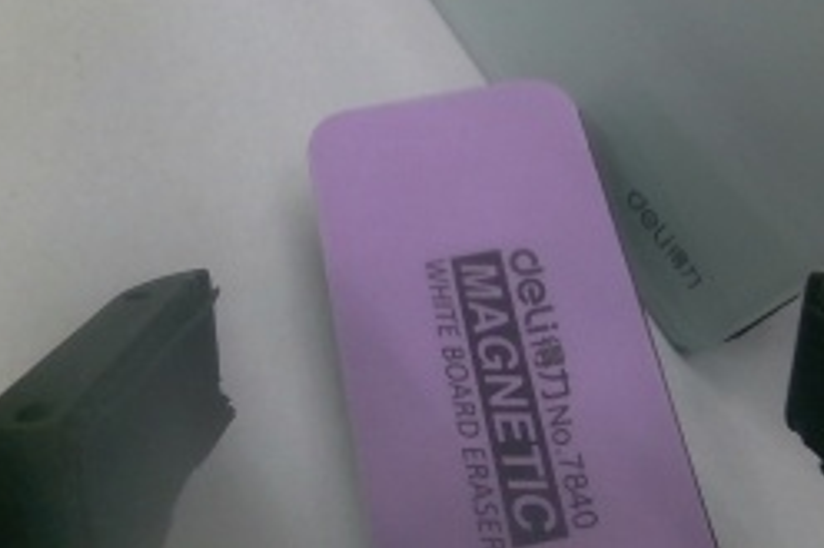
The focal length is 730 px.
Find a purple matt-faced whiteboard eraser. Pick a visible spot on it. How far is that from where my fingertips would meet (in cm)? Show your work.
Where the fingertips would meet: at (494, 303), depth ~ 11.2 cm
Purple matt-faced whiteboard eraser: at (543, 546), depth ~ 10.4 cm
Ahead = object depth - fingertip depth = 10.4 - 11.2 = -0.8 cm
Right of the fingertips ~ 0.6 cm
Down from the fingertips ~ 3.5 cm
Total distance = sqrt(ahead**2 + right**2 + down**2) = sqrt((-0.8)**2 + 0.6**2 + 3.5**2) = 3.6 cm
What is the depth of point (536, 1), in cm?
14.9
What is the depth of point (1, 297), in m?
0.145
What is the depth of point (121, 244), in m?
0.150
